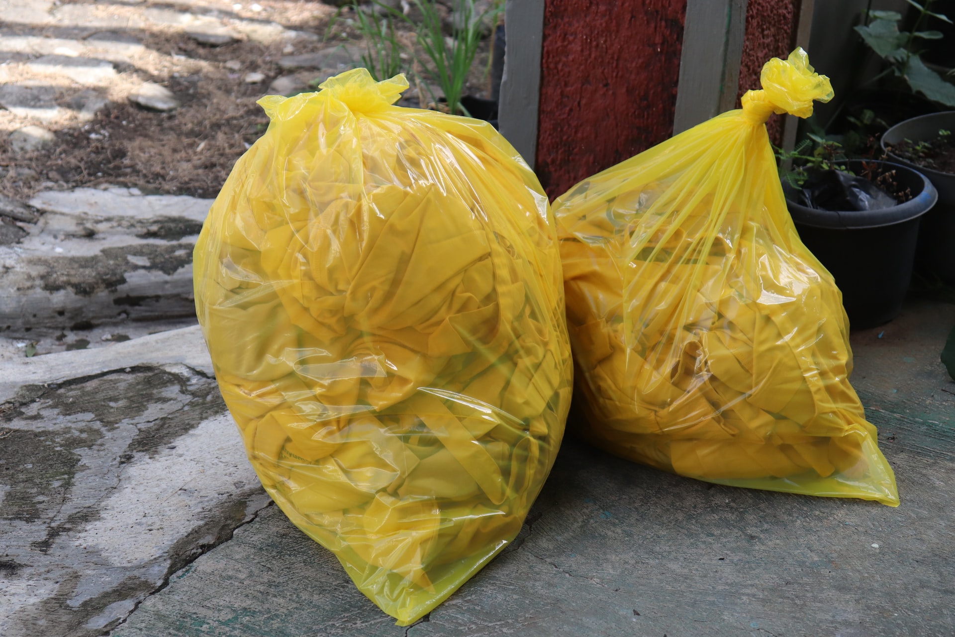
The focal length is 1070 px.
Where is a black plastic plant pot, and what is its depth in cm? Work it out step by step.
Pixel: (869, 246)
Endpoints: (852, 328), (884, 161)
Apparent size = sqrt((884 - 852)^2 + (328 - 161)^2) = 170 px
Real size: about 28.2 cm
Distance = focal length * real size / apparent size = 1070 * 28.2 / 170 = 177.5 cm
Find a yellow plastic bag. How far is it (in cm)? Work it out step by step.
Pixel: (390, 332)
Endpoints: (344, 72), (435, 603)
Apparent size = sqrt((435 - 344)^2 + (603 - 72)^2) = 539 px
Real size: about 66.4 cm
Distance = focal length * real size / apparent size = 1070 * 66.4 / 539 = 131.8 cm
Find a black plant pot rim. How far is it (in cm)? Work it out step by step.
Pixel: (870, 215)
Endpoints: (794, 221), (937, 196)
Apparent size = sqrt((937 - 794)^2 + (221 - 196)^2) = 145 px
Real size: about 23.8 cm
Distance = focal length * real size / apparent size = 1070 * 23.8 / 145 = 175.6 cm
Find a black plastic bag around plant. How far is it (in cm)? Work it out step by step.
Pixel: (842, 192)
Endpoints: (802, 188), (895, 199)
Apparent size = sqrt((895 - 802)^2 + (199 - 188)^2) = 94 px
Real size: about 15.9 cm
Distance = focal length * real size / apparent size = 1070 * 15.9 / 94 = 181.0 cm
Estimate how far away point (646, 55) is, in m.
1.71
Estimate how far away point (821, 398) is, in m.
1.42
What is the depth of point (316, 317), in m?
1.29
